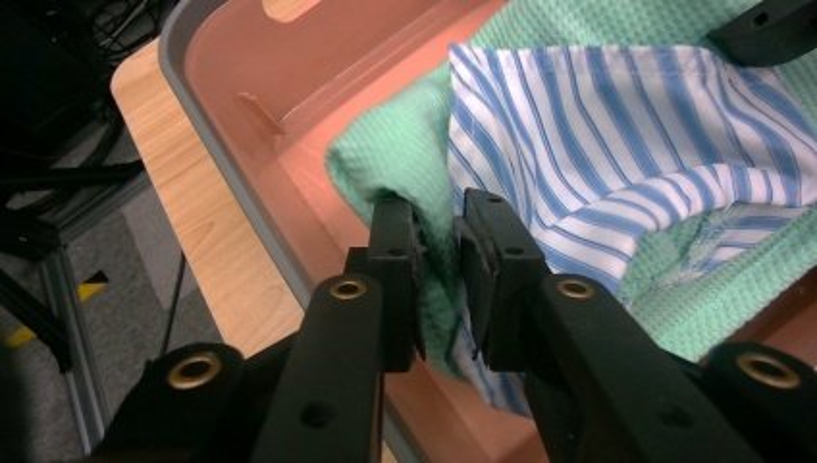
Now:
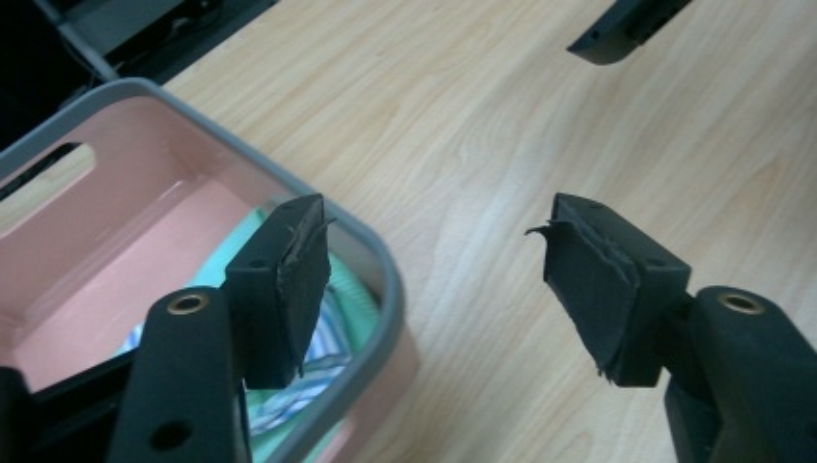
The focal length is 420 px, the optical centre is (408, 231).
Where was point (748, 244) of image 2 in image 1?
out of view
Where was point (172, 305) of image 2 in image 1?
on the gripper
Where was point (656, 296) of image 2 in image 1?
on the gripper
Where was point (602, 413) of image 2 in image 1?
out of view
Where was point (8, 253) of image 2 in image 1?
[289, 44]
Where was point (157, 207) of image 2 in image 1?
[423, 25]
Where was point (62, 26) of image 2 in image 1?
out of view
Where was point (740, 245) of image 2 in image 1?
out of view
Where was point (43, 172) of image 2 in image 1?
out of view
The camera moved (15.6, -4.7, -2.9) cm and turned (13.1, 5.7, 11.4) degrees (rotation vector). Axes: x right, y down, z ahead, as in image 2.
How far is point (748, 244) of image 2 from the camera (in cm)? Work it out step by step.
Same point in image 1: out of view, so can't triangulate
Estimated depth ≈ 22.1 cm
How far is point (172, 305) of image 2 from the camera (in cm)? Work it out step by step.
Same point in image 1: it moves with the camera, so can't triangulate
Estimated depth ≈ 7.4 cm
